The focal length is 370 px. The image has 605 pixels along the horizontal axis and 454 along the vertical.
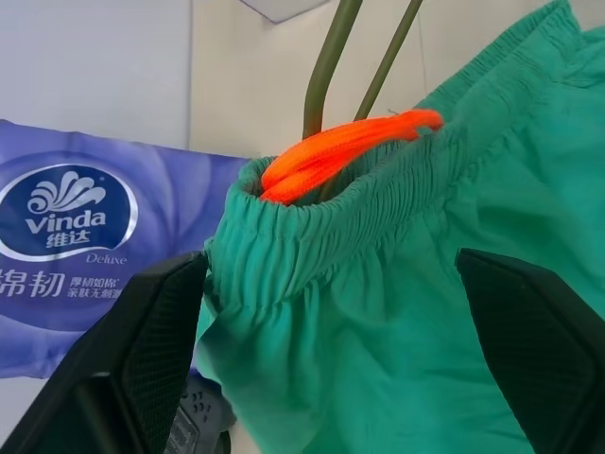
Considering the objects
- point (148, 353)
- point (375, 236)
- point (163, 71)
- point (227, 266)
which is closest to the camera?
point (148, 353)

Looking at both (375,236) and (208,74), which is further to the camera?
(208,74)

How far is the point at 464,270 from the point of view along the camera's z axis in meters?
0.10

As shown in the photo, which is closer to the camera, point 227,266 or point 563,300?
point 563,300

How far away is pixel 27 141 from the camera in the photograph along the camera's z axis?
36.2 centimetres

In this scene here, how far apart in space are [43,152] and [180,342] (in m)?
0.38

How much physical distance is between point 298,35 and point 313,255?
414 millimetres

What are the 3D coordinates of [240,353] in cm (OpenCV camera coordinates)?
(-1.7, 3.4, 9.9)

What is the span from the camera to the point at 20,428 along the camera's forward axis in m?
0.05

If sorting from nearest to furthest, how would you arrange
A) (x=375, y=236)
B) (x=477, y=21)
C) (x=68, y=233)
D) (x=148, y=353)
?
1. (x=148, y=353)
2. (x=375, y=236)
3. (x=477, y=21)
4. (x=68, y=233)

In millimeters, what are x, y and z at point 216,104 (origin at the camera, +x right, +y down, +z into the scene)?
(-131, -188, 561)

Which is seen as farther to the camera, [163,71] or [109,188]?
[163,71]

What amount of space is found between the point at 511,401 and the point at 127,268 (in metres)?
0.37

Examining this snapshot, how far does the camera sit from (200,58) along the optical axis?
598 millimetres

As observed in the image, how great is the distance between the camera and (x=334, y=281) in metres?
0.11

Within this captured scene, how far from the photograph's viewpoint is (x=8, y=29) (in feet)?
1.43

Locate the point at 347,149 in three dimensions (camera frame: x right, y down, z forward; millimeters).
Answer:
(11, -20, 93)

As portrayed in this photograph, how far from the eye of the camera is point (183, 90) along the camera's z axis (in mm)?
574

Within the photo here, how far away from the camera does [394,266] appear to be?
0.427 ft

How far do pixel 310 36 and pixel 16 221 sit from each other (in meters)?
0.36

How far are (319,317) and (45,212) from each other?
36.0 cm

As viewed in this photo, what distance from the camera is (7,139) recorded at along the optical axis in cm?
35.9

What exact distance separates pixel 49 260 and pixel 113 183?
96 millimetres
